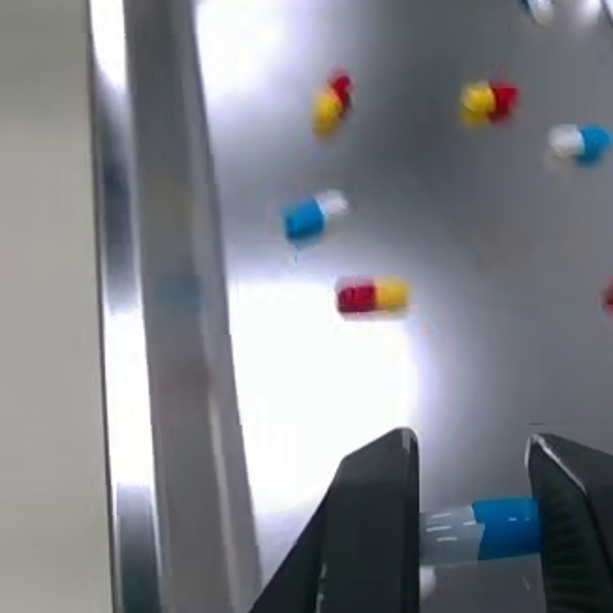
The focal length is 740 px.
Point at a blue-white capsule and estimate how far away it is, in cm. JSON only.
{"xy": [574, 141], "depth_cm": 24.7}
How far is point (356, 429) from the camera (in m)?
0.197
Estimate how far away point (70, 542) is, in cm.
17.5
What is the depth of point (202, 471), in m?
0.178
